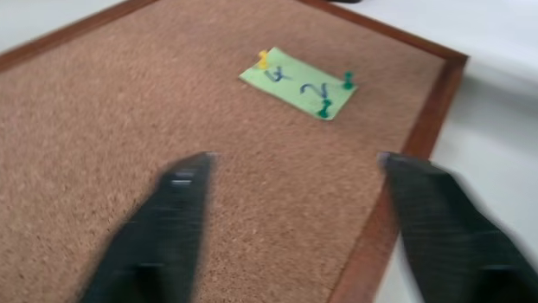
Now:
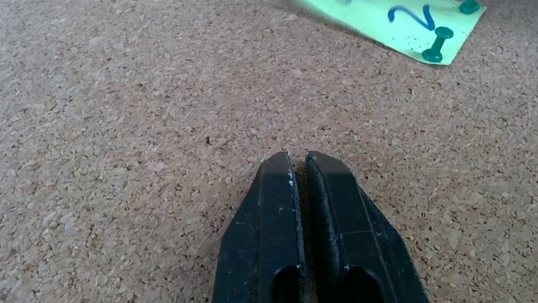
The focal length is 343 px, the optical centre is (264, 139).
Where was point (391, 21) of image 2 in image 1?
[301, 93]
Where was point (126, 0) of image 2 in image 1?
[138, 69]
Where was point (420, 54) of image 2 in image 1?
[316, 113]
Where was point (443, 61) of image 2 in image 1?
[328, 118]
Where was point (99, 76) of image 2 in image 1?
[127, 118]
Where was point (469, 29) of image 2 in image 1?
[346, 99]
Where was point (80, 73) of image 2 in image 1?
[115, 116]
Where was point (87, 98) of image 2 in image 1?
[122, 131]
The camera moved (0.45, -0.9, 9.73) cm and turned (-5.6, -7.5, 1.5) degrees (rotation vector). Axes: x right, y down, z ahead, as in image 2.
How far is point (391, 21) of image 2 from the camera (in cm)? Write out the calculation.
Match in image 1: (301, 93)
Lens distortion: small
Without the rotation = (301, 93) rotated by (5.6, 7.5, -1.5) degrees = (347, 55)
Parallax in x = 347 − 391 = -44 px
Pixels from centre = 347 − 264 = 83 px
Depth = (focal length × move right − pixels from centre × move ahead) ÷ parallax = (343 × 0.45 − 83 × 9.73) ÷ (-44) = (154.35 − 807.59) ÷ (-44) = -653.24 ÷ (-44) = 14.8 cm
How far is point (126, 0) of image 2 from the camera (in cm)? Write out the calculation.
Match in image 1: (138, 69)
Lens distortion: small
Without the rotation = (138, 69) rotated by (5.6, 7.5, -1.5) degrees = (182, 39)
Parallax in x = 182 − 126 = 56 px
Pixels from centre = 182 − 264 = -82 px
Depth = (focal length × move right − pixels from centre × move ahead) ÷ parallax = (343 × 0.45 − (-82) × 9.73) ÷ 56 = (154.35 − (-797.86)) ÷ 56 = 952.21 ÷ 56 = 17.0 cm
